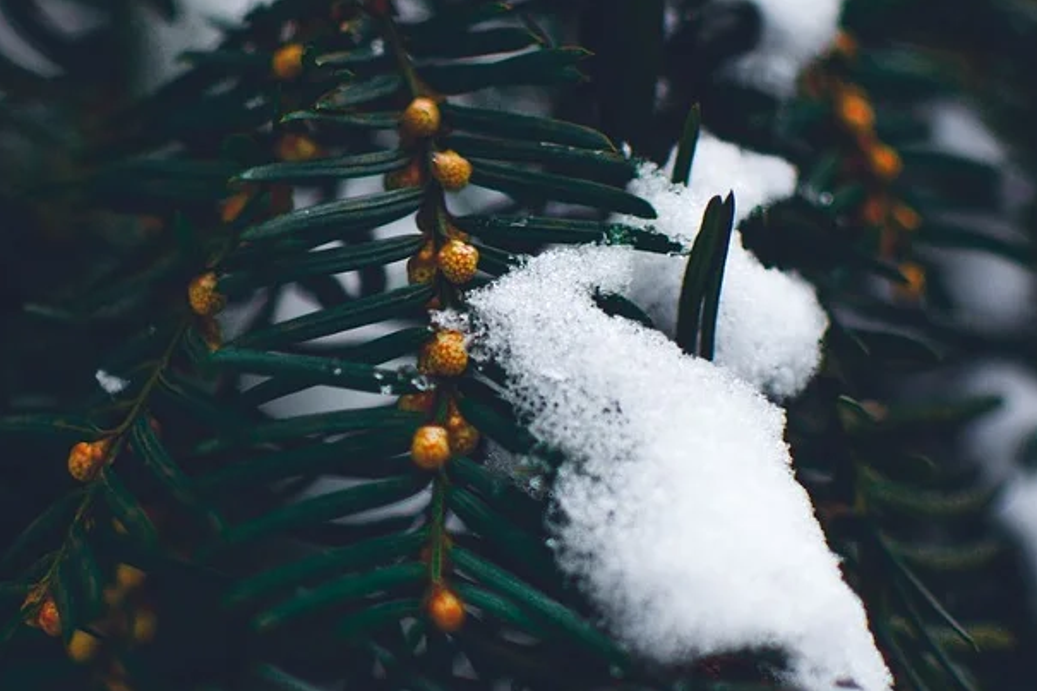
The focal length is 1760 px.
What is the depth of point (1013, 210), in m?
0.223
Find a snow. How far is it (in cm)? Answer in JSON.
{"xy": [701, 487], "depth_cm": 15.1}
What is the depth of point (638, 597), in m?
0.147
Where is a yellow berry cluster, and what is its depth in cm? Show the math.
Position in the image: (875, 168)
Edge pixels: (835, 42), (917, 295)
Size in pixels = √((917 − 835)² + (295 − 42)²) = 266 px
Actual size ≈ 2.9 cm
Distance from the camera = focal length × actual size ÷ size in pixels = 1760 × 2.9 ÷ 266 = 19.2 cm
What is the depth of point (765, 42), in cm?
18.5
